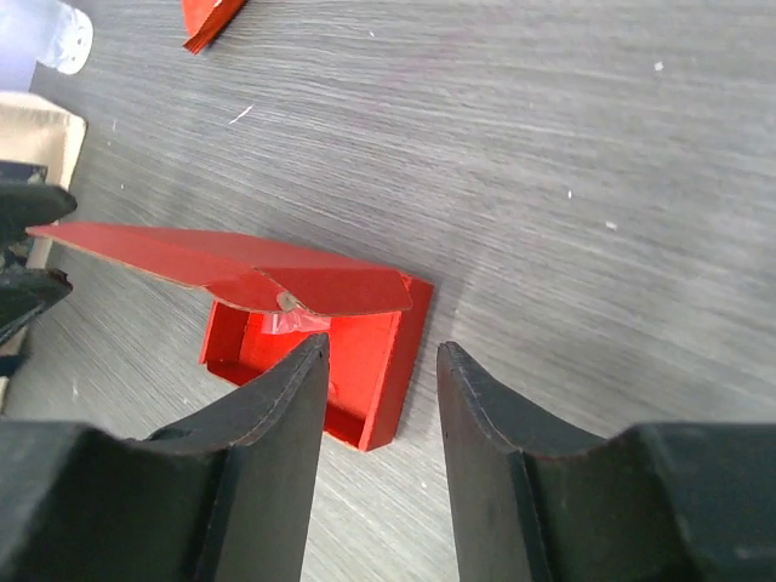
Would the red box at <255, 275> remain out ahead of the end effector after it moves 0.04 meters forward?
No

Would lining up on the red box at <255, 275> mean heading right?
No

